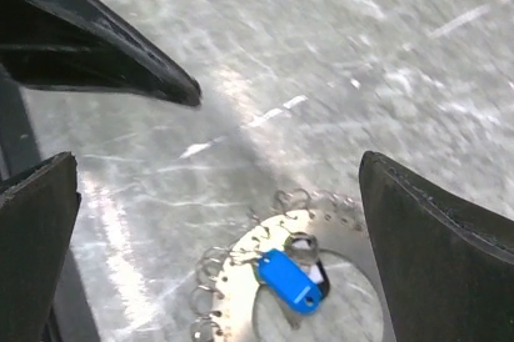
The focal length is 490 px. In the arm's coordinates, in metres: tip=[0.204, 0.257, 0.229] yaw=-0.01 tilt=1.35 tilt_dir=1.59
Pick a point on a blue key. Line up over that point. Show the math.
Blue key: at (279, 272)
Where the gripper would land: (262, 269)
Gap right in the picture ≈ 0.011 m
Gap up in the picture ≈ -0.002 m
Picture right, in the arm's axes = (cos(yaw), sin(yaw)) = (cos(-0.01), sin(-0.01)) = (1.000, -0.010)
Picture up, in the arm's axes = (-sin(yaw), cos(yaw)) = (0.010, 1.000)
Move = gap right × picture right + gap up × picture up = 0.011 × (1.000, -0.010) + (-0.002) × (0.010, 1.000) = (0.011, -0.002) m
Target = tip + move = (0.204, 0.257) + (0.011, -0.002) = (0.215, 0.255) m
Length of the move = √(0.011² + (-0.002)²) = 0.011 m
Lined up before moving (within 0.02 m)? 0.011 < 0.02, so yes
